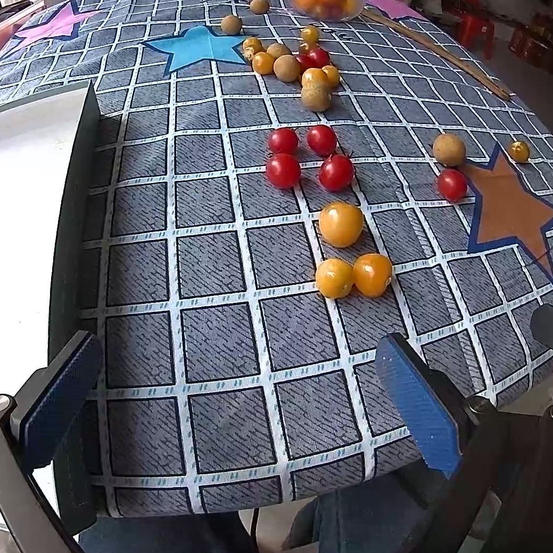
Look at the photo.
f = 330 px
If you nudge a selection box from the tan round fruit at pixel (448,148) to the red tomato at pixel (282,172) on this image using arrow keys, do you press left or right?
Left.

If the hand sits mid-frame, which side of it, left or right, has less room to spare because of the tan round fruit at pixel (448,148)?
Right.

